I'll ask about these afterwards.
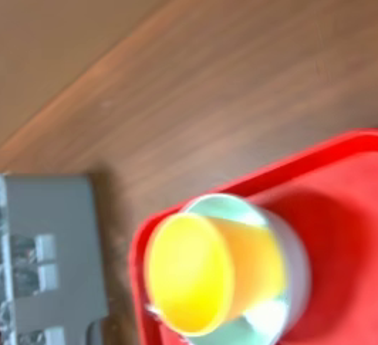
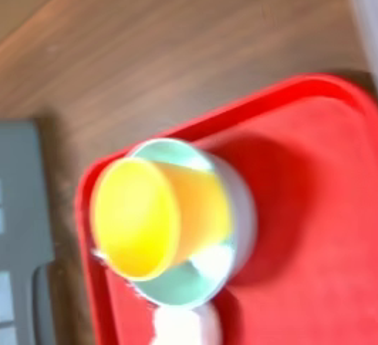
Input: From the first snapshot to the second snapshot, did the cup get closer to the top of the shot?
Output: Yes
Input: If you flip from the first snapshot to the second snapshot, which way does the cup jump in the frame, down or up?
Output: Up
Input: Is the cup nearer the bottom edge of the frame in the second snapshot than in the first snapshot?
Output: No
